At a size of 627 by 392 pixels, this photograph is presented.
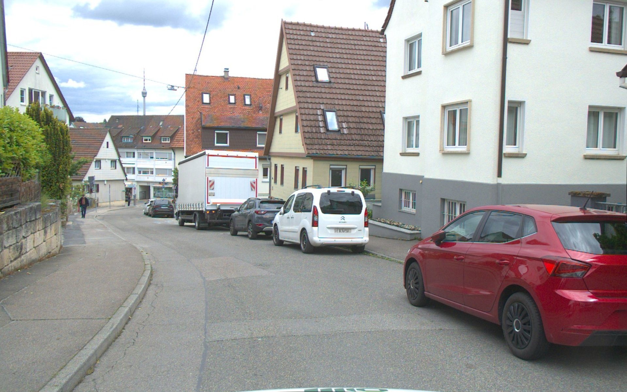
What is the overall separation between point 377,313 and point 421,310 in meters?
0.69

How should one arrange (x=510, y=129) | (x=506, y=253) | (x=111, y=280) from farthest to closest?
(x=510, y=129) → (x=111, y=280) → (x=506, y=253)

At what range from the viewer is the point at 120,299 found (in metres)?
7.64

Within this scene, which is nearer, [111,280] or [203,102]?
[111,280]

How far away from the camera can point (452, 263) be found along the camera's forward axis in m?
6.53

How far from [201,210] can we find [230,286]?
16194 millimetres

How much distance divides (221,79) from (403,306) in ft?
145

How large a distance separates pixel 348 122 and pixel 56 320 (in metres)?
21.2

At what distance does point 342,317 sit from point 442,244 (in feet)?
5.21

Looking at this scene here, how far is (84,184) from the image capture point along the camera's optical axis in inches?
2630

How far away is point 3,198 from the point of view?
10.3m

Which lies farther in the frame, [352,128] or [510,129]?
[352,128]

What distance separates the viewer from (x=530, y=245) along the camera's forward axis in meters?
5.23

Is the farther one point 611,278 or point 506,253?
point 506,253

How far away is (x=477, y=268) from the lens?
19.6 ft

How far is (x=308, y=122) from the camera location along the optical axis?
84.3 ft

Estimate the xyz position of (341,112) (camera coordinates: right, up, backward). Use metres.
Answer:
(1.17, 3.87, -26.65)

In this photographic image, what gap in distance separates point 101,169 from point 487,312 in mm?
71242

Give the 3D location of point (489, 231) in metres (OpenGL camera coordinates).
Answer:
(1.95, -0.42, -6.04)

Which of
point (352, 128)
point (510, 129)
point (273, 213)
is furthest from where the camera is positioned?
point (352, 128)

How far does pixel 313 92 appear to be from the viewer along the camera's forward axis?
26.7 m

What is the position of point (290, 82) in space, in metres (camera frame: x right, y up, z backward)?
(-1.53, 5.68, -28.48)

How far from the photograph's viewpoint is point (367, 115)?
27.0 metres
